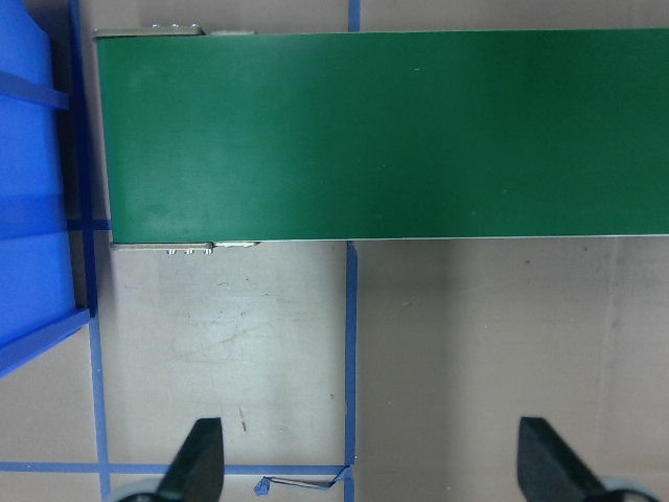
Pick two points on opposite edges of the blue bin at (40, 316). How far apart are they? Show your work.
True size ≈ 25.8 cm
Opposite edges: (44, 33), (44, 350)
Size in the image = 350 − 33 = 317 px
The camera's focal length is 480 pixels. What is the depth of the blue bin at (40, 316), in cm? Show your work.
Distance = focal length × true size ÷ size in the image = 480 × 25.8 ÷ 317 = 39.1 cm
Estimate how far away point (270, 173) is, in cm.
36.5
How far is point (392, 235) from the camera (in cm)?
37.0
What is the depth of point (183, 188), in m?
0.367
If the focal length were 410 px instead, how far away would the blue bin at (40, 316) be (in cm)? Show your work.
Distance = focal length × true size ÷ size in the image = 410 × 25.8 ÷ 317 = 33.4 cm
